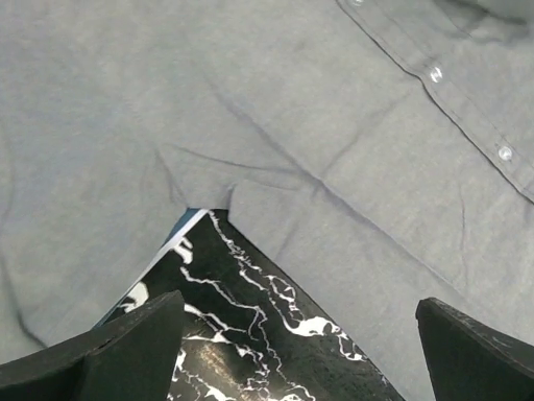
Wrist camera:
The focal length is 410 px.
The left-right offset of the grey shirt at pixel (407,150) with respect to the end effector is 3 inches right.
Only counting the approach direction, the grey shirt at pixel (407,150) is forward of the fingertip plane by 8 inches.
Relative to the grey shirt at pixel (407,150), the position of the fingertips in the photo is lower.
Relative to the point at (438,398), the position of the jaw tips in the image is higher.
